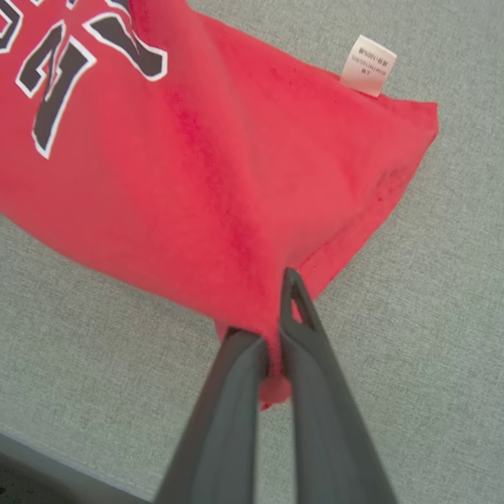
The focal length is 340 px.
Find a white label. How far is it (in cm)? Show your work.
Position in the image: (366, 68)
Edge pixels: (348, 57), (387, 77)
Span in pixels = sqrt((387 - 348)^2 + (77 - 57)^2) = 44 px
Actual span: about 2.7 cm
Depth = focal length * actual span / span in pixels = 340 * 2.7 / 44 = 20.9 cm
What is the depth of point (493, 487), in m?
0.20
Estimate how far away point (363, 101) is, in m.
0.20
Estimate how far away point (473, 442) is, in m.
0.20
